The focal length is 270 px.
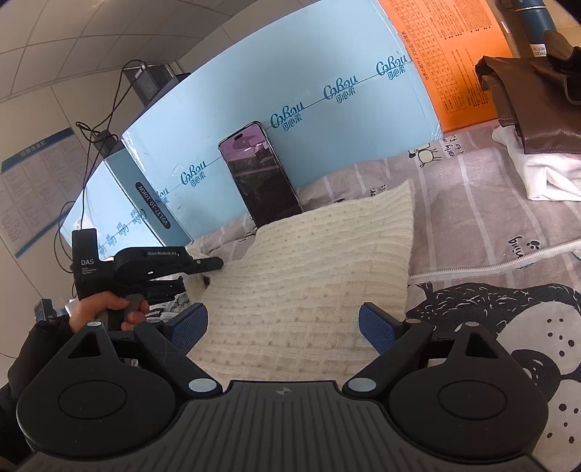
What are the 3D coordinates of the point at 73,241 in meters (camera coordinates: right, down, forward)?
(-0.237, -0.001, 0.245)

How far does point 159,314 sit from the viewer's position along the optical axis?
1.206ft

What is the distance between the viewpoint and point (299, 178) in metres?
0.398

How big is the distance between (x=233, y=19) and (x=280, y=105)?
4097 millimetres

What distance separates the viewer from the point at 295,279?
234 mm

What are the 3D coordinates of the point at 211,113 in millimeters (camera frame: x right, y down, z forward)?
(-103, -191, 362)

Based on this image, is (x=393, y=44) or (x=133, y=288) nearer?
(x=133, y=288)

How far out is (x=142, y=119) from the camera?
0.370 m

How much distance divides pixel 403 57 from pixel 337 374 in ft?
1.314

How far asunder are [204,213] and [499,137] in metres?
0.465

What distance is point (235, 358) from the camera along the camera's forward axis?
0.193 m

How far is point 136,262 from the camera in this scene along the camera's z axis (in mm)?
251

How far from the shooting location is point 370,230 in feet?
0.738

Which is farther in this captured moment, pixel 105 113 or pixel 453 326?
pixel 105 113

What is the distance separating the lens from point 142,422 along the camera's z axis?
1.51 inches

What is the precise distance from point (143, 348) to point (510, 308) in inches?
7.03

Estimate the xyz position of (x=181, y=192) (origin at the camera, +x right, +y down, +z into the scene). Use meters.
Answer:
(-0.168, -0.084, 0.431)

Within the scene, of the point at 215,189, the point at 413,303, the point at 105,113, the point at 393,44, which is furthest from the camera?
the point at 105,113

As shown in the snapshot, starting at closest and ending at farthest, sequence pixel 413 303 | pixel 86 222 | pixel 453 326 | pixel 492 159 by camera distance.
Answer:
pixel 453 326
pixel 413 303
pixel 492 159
pixel 86 222

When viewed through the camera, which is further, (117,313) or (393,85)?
(393,85)

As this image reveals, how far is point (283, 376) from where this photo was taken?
15.7 centimetres

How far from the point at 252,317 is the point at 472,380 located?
0.193 metres

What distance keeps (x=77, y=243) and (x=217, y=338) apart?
19.5cm
